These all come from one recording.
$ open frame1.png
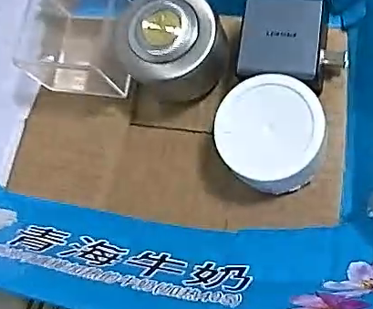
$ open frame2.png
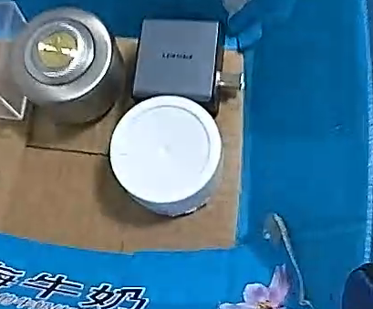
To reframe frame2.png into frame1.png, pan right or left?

left

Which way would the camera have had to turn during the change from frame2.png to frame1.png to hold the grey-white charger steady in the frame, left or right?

right

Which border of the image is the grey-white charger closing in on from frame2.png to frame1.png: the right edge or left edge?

right edge

